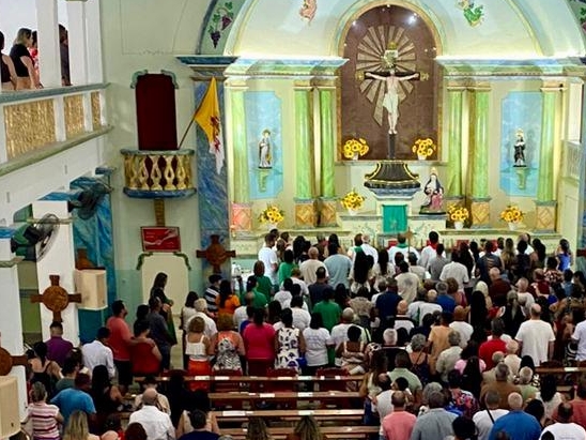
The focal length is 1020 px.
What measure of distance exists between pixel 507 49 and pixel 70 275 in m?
13.7

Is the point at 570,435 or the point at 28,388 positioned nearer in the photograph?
the point at 570,435

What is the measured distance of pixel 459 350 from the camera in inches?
473

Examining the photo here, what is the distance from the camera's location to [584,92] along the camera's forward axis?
18209 millimetres

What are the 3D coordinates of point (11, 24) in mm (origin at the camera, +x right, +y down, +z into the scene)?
(-5354, -3737, 20275)

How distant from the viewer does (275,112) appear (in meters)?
24.7

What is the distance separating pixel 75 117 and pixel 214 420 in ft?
20.7

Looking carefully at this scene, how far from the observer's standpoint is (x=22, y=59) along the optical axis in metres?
14.1

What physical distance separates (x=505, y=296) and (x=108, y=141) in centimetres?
727

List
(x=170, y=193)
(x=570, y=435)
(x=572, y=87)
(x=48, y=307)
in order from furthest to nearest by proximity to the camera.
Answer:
(x=572, y=87)
(x=170, y=193)
(x=48, y=307)
(x=570, y=435)

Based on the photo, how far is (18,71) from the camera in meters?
14.8

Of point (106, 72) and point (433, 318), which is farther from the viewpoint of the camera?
point (106, 72)

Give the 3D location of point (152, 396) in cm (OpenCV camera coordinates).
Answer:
(-139, 176, 1029)

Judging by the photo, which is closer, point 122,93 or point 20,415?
point 20,415

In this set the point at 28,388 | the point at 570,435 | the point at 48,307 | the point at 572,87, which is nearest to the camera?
the point at 570,435

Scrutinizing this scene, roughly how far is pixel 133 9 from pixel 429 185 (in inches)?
391

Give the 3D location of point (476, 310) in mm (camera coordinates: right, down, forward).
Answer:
(2571, 1275, 14073)

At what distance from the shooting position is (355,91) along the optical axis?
26.2 metres

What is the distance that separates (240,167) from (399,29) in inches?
213

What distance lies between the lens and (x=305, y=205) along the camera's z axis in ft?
82.1

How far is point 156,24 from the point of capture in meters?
17.8

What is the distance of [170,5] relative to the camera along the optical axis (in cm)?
1774

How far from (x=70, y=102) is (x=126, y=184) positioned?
3.14 meters
